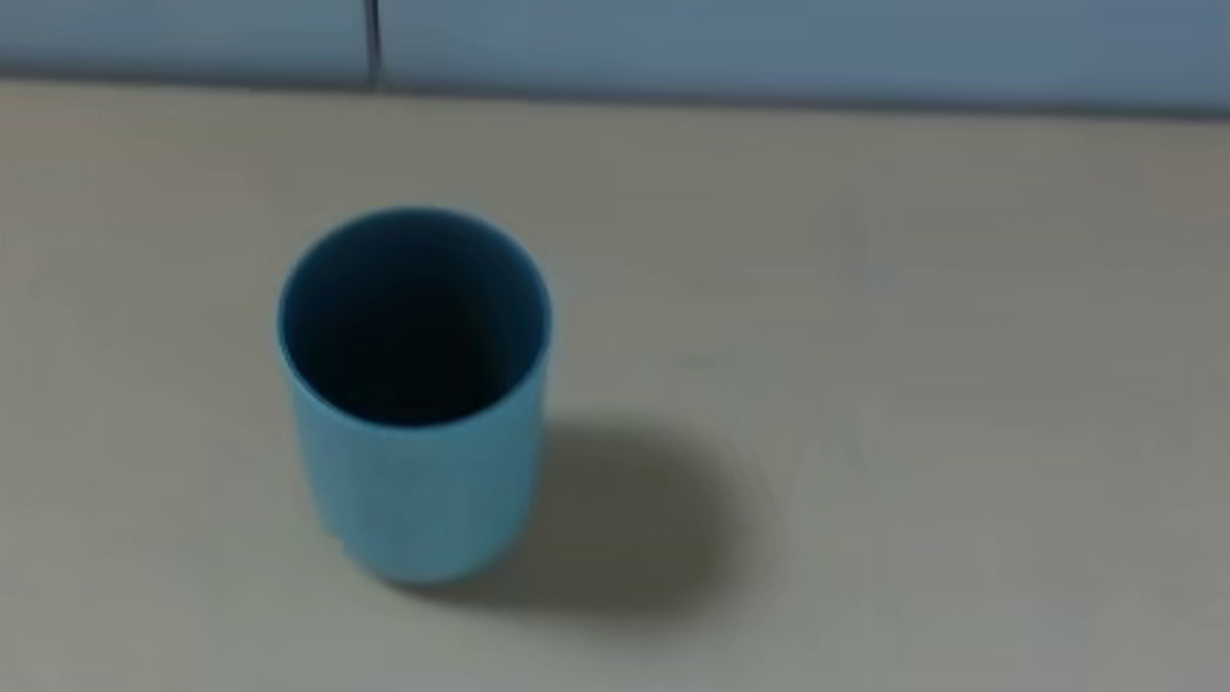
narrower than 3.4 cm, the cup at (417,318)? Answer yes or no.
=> no
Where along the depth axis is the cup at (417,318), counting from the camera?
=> 50.8 cm
